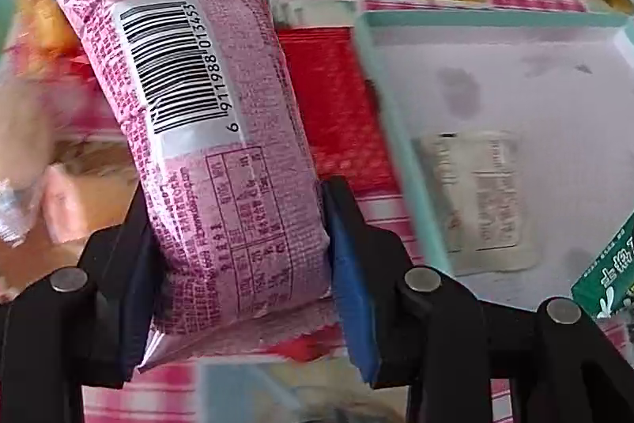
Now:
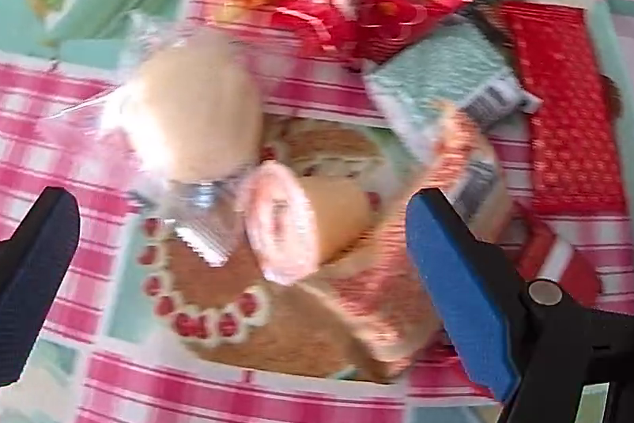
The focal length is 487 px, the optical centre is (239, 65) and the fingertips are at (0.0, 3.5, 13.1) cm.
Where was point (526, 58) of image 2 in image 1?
[289, 74]
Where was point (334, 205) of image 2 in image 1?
[101, 193]
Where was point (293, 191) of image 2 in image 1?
[65, 184]
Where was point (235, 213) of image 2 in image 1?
[29, 210]
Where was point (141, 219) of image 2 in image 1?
out of view
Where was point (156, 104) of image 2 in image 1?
out of view
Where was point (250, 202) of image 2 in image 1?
[41, 201]
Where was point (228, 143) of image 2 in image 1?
[23, 157]
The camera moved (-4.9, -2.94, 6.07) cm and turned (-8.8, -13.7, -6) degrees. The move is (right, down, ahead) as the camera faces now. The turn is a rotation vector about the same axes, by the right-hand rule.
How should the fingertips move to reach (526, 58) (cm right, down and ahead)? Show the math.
Same point in image 1: (289, 74)
Lens distortion: too large to triangulate
Depth ≈ 22.3 cm
Right of the camera ≈ 15.0 cm
Down from the camera ≈ -0.4 cm
From the fingertips = (right, down, depth) - fingertips = (15.0, -0.4, 22.3) - (0.0, 3.5, 13.1) = (15.0, -3.9, 9.2) cm
Between the fingers? no
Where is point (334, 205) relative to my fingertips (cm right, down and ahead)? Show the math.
Same point in image 1: (101, 193)
Lens distortion: too large to triangulate
Depth ≈ 16.1 cm
Right of the camera ≈ 3.3 cm
Down from the camera ≈ 4.8 cm
From the fingertips = (right, down, depth) - fingertips = (3.3, 4.8, 16.1) - (0.0, 3.5, 13.1) = (3.3, 1.3, 3.0) cm
Between the fingers? no
